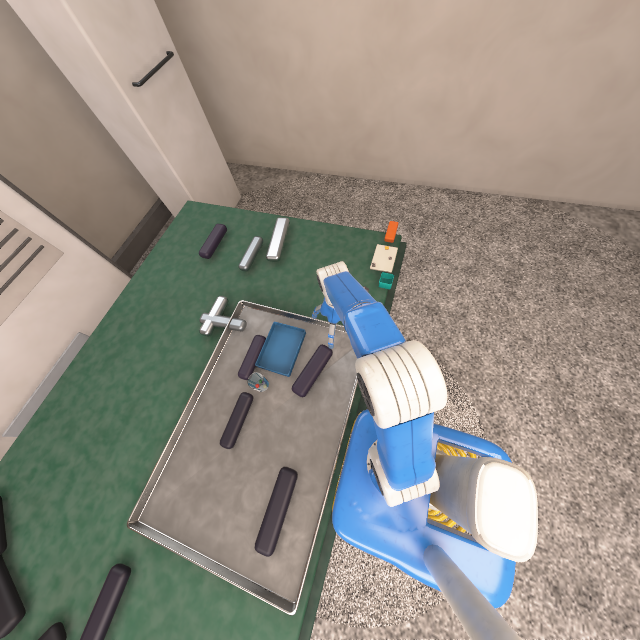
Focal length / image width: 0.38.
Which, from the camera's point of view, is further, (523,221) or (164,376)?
(523,221)

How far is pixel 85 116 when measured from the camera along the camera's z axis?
2.277 m

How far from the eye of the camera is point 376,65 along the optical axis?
2.003m

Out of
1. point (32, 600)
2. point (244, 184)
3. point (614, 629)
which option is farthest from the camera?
point (244, 184)

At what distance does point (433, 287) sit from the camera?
2.208 metres

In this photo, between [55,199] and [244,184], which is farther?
[244,184]

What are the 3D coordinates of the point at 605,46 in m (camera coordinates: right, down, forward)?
(1.731, -1.658, 1.590)

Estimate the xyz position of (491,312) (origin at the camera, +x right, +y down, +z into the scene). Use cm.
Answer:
(134.6, -5.9, 205.9)

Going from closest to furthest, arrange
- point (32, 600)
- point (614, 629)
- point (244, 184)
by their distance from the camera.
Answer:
1. point (32, 600)
2. point (614, 629)
3. point (244, 184)

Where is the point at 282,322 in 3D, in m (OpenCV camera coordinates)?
(-0.179, 0.012, 1.254)

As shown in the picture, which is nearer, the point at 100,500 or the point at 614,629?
the point at 100,500

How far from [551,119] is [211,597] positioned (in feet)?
11.047

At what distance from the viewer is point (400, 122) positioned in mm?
2288

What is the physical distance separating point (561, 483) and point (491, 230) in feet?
6.490

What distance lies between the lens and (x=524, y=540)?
41.8cm

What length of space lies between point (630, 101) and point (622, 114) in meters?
0.077

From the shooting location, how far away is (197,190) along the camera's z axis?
2.329m

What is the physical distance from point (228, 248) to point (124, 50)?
134.9cm

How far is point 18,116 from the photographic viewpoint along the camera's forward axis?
6.267 feet

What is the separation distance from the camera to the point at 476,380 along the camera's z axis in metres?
1.856

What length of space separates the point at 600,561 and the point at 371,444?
1817 mm

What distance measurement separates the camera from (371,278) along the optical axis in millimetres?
1314

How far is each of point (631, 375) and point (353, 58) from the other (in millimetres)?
3014
